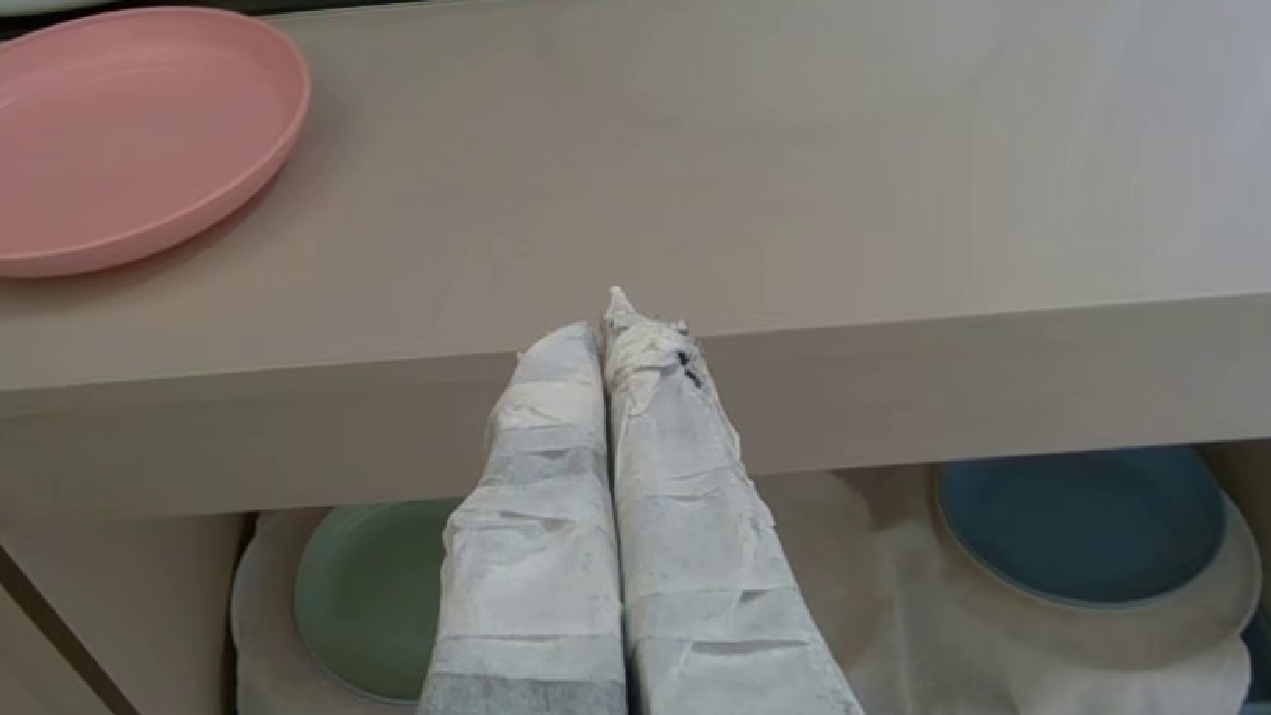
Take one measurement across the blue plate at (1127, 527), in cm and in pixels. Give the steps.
Actual size ≈ 18.4 cm
Edges: (959, 539), (1225, 521)
Size in the image = √((1225 - 959)² + (539 - 521)²) = 267 px
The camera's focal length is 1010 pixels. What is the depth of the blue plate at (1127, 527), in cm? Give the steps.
Depth = focal length × actual size / size in the image = 1010 × 18.4 / 267 = 69.6 cm
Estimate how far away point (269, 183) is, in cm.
43.1
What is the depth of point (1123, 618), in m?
0.687
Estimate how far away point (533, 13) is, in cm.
50.8
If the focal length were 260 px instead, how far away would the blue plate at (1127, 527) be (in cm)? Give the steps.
Depth = focal length × actual size / size in the image = 260 × 18.4 / 267 = 17.9 cm
